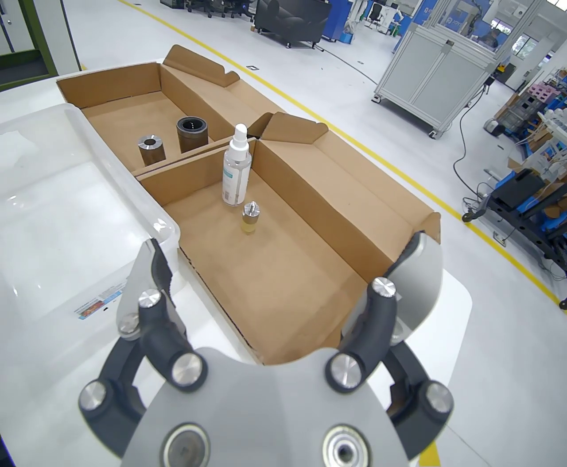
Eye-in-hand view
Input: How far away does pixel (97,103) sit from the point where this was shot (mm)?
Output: 440 mm
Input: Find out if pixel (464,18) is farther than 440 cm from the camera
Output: no
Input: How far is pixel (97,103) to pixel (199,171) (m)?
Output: 0.334 m
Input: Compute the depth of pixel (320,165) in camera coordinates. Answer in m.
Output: 0.438 m
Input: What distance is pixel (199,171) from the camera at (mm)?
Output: 347 mm
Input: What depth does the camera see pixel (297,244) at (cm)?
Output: 35.7 cm
